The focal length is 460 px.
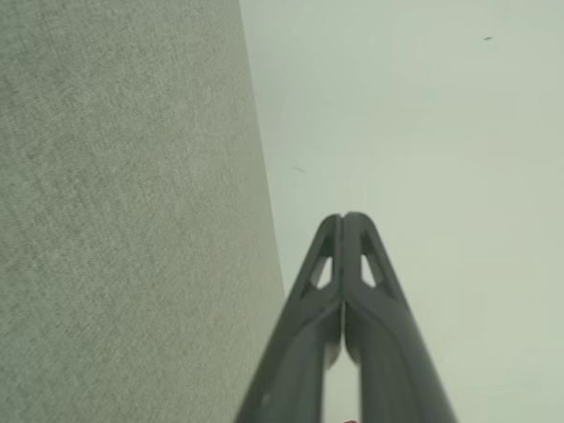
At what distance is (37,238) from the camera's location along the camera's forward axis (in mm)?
186

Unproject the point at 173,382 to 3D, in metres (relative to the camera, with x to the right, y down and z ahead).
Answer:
(-0.064, 0.103, 0.284)

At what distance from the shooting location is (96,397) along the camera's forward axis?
8.62 inches

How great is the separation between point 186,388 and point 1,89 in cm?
20.3

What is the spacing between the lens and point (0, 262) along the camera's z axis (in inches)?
6.72

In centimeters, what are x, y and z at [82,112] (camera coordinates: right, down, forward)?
(-8.5, -4.3, 21.0)

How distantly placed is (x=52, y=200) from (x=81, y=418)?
96 mm

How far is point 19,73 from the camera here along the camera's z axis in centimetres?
17.7

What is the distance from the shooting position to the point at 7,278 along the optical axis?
0.567ft

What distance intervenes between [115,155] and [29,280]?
0.072 metres

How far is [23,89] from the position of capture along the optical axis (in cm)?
17.9

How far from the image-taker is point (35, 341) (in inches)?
7.29

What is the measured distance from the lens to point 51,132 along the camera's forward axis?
0.632 feet

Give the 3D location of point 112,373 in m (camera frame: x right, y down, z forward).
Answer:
(-0.080, 0.078, 0.230)

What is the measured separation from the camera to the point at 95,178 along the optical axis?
21.7 cm
